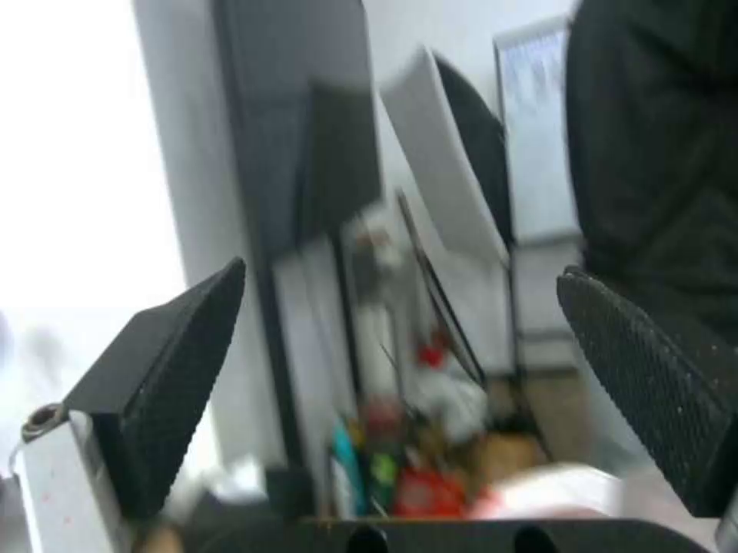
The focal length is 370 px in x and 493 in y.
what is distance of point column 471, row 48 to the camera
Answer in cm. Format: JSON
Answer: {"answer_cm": 255.0}
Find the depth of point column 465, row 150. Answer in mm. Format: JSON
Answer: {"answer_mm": 1482}
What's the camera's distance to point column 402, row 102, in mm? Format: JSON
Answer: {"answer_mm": 1688}
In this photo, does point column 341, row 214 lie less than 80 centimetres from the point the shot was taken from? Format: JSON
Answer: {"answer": false}
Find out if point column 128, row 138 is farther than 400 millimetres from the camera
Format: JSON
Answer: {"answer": true}
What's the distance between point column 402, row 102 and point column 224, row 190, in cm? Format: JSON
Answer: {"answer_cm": 107.5}
